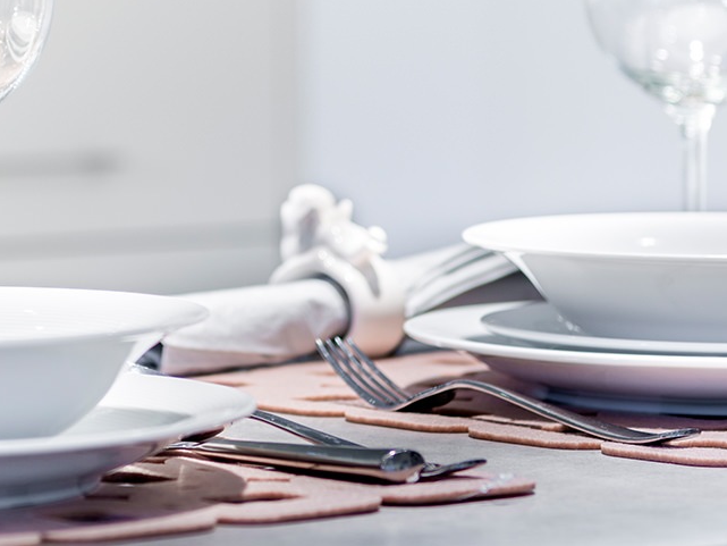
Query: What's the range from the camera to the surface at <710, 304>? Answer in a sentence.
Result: The surface at <710, 304> is at a depth of 127.5 centimeters.
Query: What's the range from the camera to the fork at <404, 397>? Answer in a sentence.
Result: The fork at <404, 397> is at a depth of 131.4 centimeters.
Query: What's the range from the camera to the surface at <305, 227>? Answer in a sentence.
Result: The surface at <305, 227> is at a depth of 154.0 centimeters.
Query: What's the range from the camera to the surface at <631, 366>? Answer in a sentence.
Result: The surface at <631, 366> is at a depth of 125.2 centimeters.
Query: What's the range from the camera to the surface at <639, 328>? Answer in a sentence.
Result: The surface at <639, 328> is at a depth of 131.0 centimeters.
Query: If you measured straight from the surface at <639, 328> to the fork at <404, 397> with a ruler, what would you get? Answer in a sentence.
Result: The direct distance between the surface at <639, 328> and the fork at <404, 397> works out to 10.6 centimeters.
